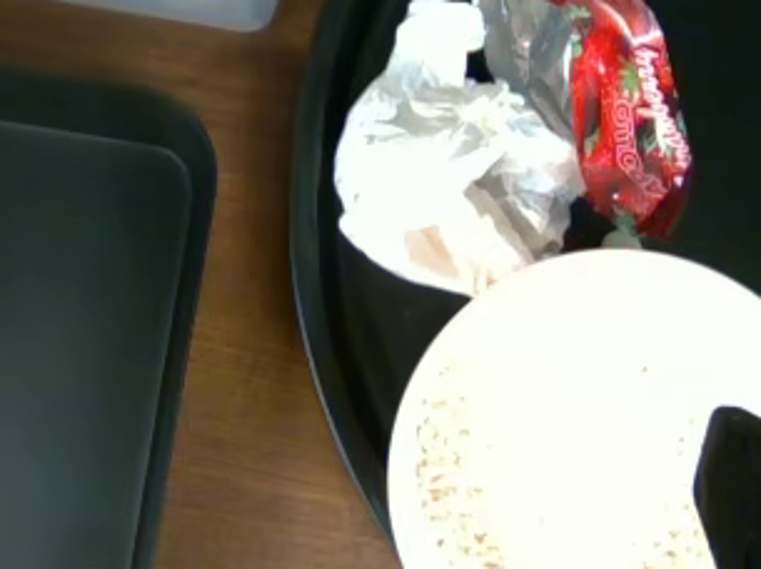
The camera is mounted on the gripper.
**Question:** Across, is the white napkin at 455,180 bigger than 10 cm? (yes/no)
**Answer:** no

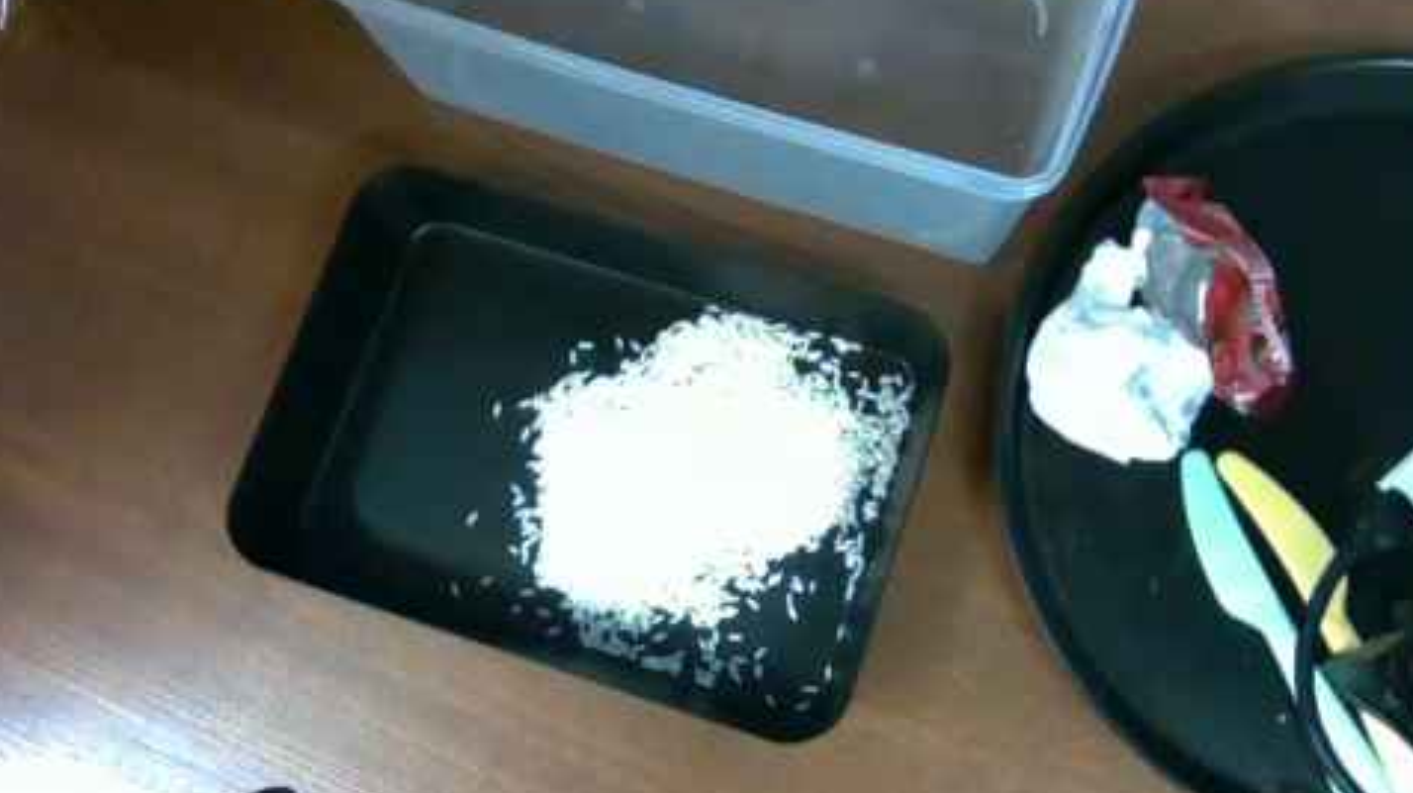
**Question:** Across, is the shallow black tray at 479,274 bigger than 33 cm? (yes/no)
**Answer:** no

